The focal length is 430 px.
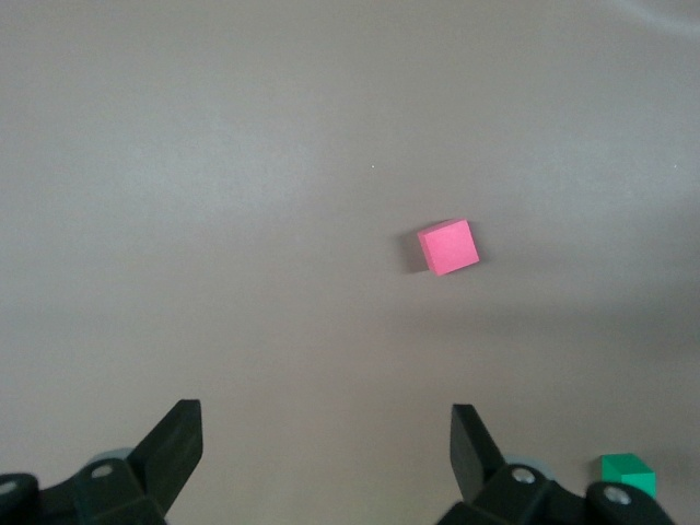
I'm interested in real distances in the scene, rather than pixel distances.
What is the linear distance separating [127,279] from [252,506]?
1.348 ft

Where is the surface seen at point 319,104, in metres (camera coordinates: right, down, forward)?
(-0.047, -0.229, 0.595)

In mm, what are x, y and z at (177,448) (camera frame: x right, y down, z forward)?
(-54, 56, 130)

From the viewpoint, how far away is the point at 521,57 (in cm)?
58.5

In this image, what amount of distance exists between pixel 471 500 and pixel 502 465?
32 millimetres

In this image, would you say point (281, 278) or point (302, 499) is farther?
point (302, 499)

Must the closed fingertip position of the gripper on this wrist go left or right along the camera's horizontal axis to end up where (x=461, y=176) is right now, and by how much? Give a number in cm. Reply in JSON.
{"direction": "right", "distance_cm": 16.5}

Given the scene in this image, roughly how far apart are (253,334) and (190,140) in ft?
0.970

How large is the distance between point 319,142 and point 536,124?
30.8 cm

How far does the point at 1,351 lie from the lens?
645mm

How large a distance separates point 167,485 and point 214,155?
0.548 meters

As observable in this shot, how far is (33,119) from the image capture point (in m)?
0.599

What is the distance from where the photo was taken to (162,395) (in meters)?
0.654

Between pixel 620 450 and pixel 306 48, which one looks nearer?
pixel 306 48

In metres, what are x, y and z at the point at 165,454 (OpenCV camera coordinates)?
(-0.055, 0.054, 0.122)

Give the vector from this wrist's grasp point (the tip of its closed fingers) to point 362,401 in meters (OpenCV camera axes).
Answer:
(0.024, 0.146, 0.489)

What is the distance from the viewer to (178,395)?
65.4 cm

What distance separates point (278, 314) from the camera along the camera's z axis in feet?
2.086

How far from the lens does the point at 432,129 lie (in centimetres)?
59.9

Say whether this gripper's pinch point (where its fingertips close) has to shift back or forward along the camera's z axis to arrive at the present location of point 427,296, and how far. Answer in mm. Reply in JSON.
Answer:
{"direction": "forward", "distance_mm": 467}

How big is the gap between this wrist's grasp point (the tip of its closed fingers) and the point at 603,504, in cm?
9.7

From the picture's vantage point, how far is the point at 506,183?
608mm

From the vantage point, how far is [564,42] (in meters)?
0.582

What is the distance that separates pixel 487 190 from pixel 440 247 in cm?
12.5
